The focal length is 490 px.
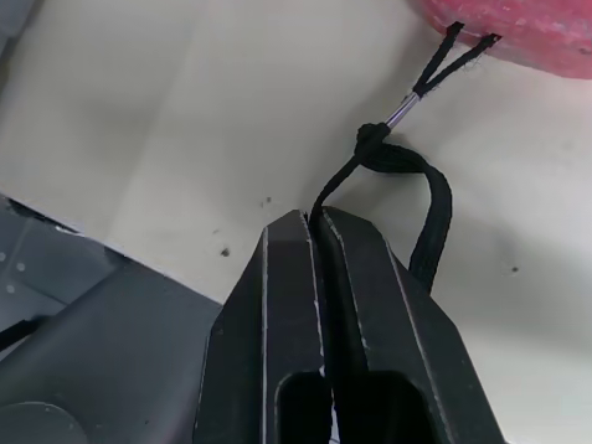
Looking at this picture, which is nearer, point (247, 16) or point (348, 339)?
point (348, 339)

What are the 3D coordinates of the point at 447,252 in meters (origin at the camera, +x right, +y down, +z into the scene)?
(0.030, 0.006, 0.100)

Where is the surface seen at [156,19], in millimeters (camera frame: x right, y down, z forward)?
(-33, -48, 111)

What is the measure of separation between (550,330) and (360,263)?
0.165 feet

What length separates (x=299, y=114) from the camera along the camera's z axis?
0.346 feet

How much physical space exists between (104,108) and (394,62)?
0.07m

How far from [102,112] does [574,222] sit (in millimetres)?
105

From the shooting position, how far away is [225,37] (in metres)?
0.11

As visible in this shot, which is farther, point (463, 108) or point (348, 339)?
point (463, 108)

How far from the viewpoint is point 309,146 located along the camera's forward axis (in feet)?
0.34

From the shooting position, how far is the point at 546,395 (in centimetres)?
9.8

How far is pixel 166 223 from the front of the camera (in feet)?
0.36

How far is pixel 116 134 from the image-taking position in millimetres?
112

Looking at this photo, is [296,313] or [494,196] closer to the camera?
[296,313]

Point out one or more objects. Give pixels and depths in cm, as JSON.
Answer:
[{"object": "black strap", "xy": [439, 211], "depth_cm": 9.2}]

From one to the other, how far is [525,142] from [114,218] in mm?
90

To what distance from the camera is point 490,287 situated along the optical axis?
99mm

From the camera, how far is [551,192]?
0.10 meters
